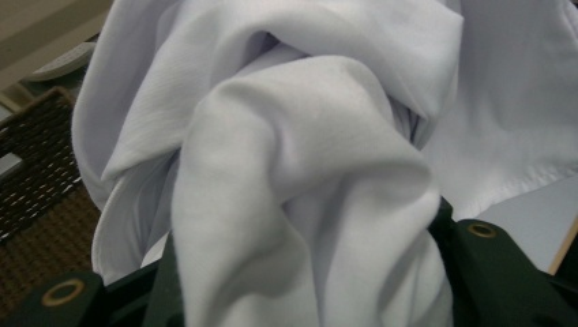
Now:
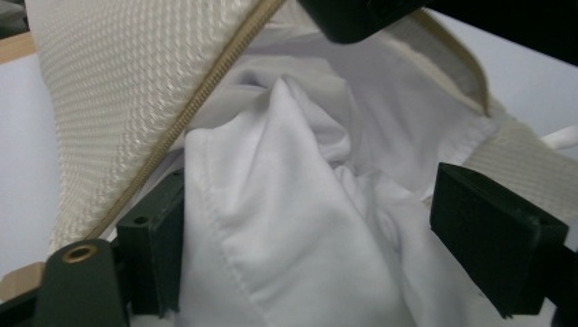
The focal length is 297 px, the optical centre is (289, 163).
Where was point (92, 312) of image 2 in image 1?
on the gripper
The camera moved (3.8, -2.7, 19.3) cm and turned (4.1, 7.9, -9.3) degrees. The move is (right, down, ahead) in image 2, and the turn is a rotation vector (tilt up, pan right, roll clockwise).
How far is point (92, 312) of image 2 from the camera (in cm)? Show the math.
Match in image 1: it moves with the camera, so can't triangulate
Depth ~ 4.4 cm
